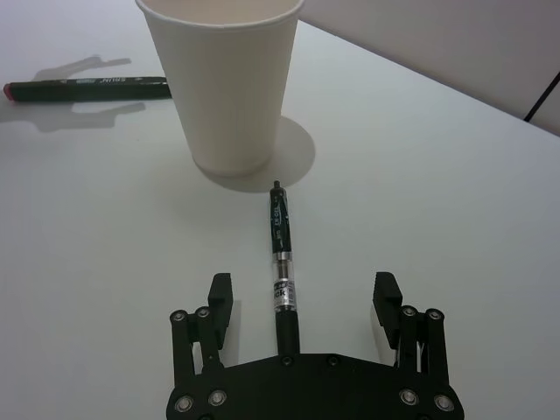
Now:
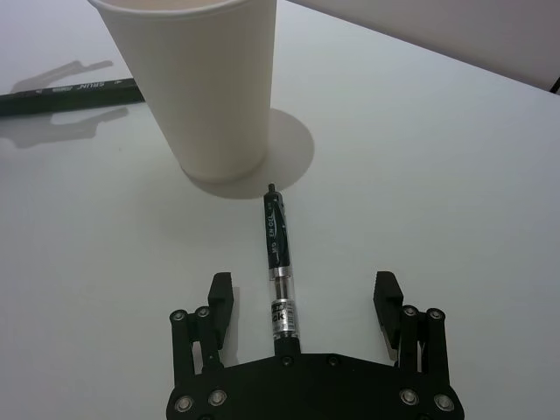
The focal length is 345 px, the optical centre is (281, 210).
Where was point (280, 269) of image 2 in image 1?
[283, 253]
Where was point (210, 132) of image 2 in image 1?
[228, 129]
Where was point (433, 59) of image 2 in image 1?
[426, 83]
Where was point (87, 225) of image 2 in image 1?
[105, 205]
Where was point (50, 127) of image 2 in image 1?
[71, 115]
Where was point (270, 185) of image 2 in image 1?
[276, 182]
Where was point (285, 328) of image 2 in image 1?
[286, 303]
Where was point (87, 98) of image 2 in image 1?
[107, 91]
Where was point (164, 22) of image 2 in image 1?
[206, 30]
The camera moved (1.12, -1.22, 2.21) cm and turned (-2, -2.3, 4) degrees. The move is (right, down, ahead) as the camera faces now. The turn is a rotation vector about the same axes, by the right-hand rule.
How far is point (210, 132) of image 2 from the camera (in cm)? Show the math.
In image 1: (228, 129)
Lens distortion: small
Corrected for the turn = (228, 129) rotated by (2, 2.3, -4) degrees = (236, 120)
Parallax in x = 236 - 210 = 26 px
Pixels from centre = 236 - 281 = -45 px
Depth = (focal length × move right - pixels from centre × move ahead) / parallax = (345 × 1.12 - (-45) × 2.21) / 26 = (386.4 - (-99.45)) / 26 = 485.85 / 26 = 18.7 cm
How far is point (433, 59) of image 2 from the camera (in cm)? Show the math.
In image 1: (426, 83)
Lens distortion: small
Corrected for the turn = (426, 83) rotated by (2, 2.3, -4) degrees = (435, 56)
Parallax in y = 56 - 59 = -3 px, too small to triangulate
Depth ≈ 32.3 cm
